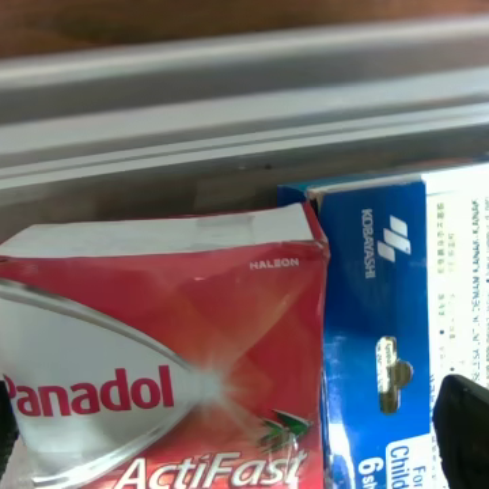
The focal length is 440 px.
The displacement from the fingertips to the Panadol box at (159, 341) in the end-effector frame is 0.008 m to the left, 0.027 m up and 0.013 m back.
